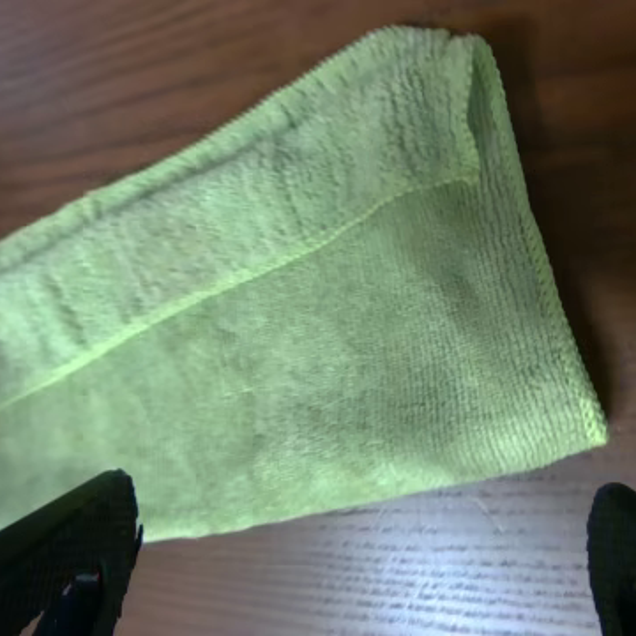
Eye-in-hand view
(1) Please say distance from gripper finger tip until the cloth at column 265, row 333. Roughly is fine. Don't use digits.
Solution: one hundred four millimetres
